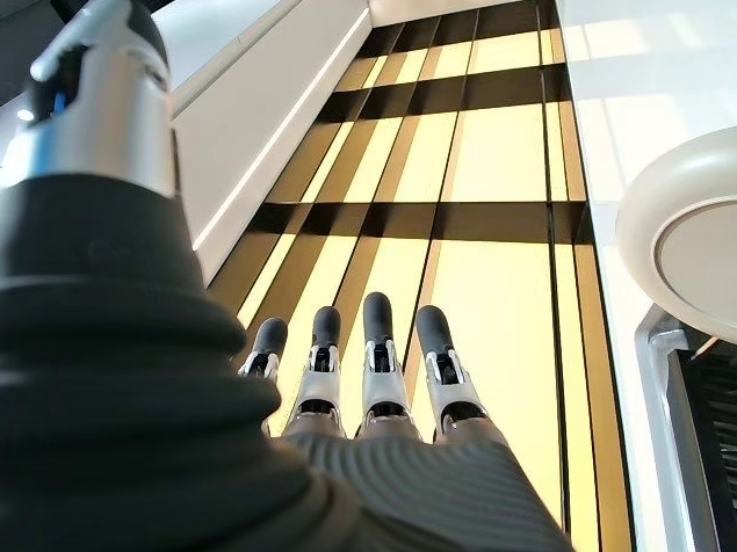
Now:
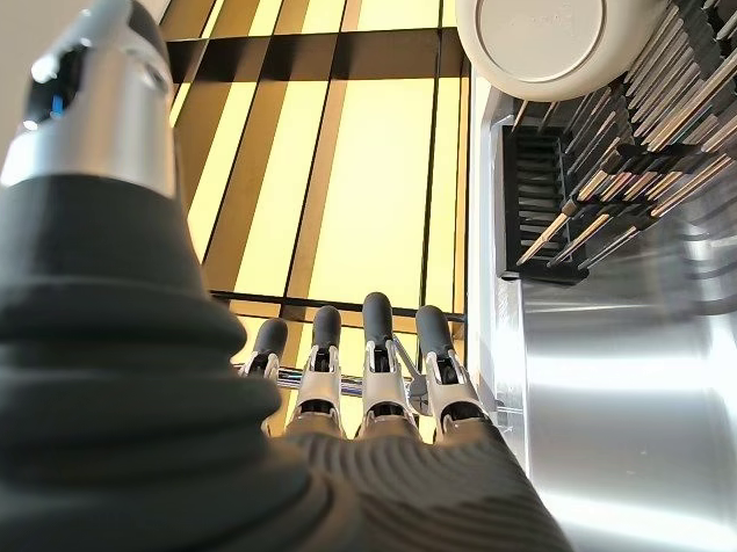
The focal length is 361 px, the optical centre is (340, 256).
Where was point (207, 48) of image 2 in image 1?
[311, 210]
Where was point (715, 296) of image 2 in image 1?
out of view
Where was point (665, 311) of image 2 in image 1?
out of view
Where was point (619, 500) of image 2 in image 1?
out of view
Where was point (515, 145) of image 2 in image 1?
[702, 379]
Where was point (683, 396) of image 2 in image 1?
out of view
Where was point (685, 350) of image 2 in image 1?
out of view
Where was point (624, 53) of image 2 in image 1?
out of view
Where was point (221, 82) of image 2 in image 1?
[318, 235]
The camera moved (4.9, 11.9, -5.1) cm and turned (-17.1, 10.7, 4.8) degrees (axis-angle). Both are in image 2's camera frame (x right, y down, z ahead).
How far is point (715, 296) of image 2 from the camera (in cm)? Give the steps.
In image 1: out of view, so can't triangulate
Depth by eye ≈ 34.3 cm
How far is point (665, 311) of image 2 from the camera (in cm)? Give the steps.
In image 1: out of view, so can't triangulate
Depth by eye ≈ 34.7 cm
